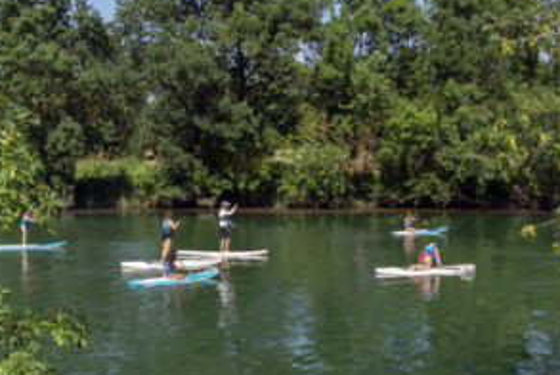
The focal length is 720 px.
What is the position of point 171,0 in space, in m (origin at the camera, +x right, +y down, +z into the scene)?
(-7.85, -13.37, 53.11)

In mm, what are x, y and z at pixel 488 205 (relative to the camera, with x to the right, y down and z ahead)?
(14904, 1336, 51013)

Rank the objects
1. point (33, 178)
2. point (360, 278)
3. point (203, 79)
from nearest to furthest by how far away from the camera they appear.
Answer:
1. point (33, 178)
2. point (360, 278)
3. point (203, 79)

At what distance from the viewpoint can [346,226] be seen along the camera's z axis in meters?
39.8

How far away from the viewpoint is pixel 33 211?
5835 mm

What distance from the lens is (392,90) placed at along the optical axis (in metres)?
54.4

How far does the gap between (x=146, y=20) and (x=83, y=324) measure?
2201 inches

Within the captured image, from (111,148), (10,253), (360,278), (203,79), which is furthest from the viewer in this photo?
(111,148)

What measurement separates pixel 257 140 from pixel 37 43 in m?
16.8

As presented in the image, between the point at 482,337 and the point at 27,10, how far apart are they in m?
45.4

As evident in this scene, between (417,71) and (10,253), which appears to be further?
(417,71)

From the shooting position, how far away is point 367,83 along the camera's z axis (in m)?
53.4

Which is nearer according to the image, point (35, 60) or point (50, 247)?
point (50, 247)

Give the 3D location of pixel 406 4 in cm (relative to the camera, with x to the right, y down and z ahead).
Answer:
(977, -1401, 5645)

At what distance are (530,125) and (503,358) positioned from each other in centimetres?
522

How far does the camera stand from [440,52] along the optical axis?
184ft

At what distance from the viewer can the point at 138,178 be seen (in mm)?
53551

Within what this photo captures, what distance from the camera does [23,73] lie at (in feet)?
166

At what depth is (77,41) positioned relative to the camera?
178 ft

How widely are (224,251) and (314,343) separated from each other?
12.9m

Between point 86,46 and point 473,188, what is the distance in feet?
98.5

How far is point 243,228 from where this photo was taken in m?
38.8

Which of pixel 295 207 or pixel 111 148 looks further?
pixel 111 148
